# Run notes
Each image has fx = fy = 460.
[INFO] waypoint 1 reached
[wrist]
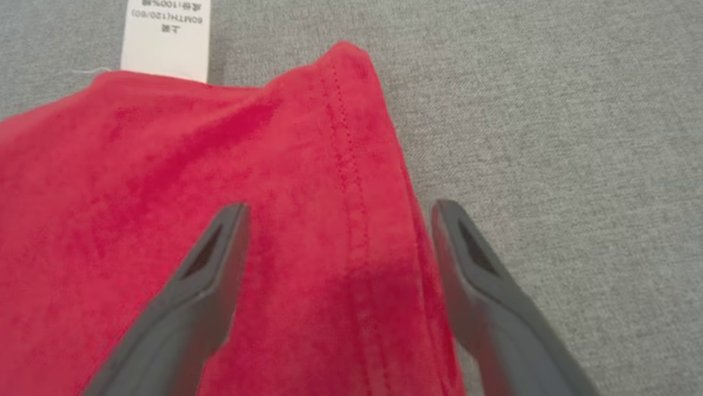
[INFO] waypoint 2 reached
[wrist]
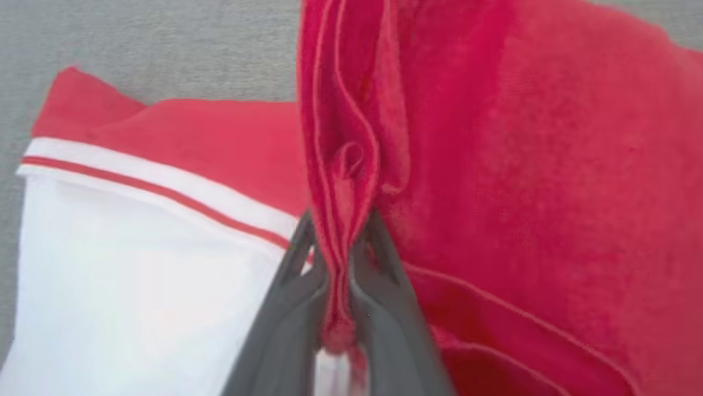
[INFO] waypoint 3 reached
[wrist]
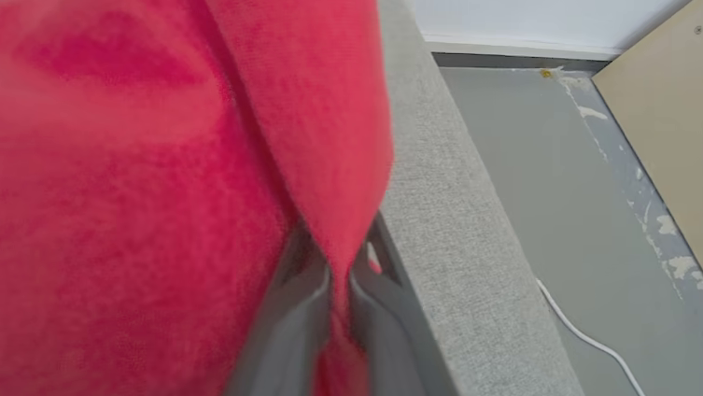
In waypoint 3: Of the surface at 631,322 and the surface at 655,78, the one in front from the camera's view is the surface at 631,322.
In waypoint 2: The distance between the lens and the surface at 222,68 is 0.213 metres.
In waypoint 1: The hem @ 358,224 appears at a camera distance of 0.127 metres.
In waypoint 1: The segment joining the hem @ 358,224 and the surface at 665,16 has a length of 0.147 metres.
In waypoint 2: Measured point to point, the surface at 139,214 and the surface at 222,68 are 0.077 metres apart.
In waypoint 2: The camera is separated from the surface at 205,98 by 0.209 metres.
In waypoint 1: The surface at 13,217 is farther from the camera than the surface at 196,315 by 0.053 metres.
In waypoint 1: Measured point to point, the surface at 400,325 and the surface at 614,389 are 0.054 metres apart.
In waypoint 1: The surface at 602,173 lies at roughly 0.137 metres from the camera.
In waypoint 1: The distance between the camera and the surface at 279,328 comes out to 0.118 metres.
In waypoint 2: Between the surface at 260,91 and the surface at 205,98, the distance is 0.027 metres.
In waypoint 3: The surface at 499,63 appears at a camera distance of 0.806 metres.
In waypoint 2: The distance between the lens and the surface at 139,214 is 0.181 metres.
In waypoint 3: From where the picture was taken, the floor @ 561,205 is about 0.692 metres away.
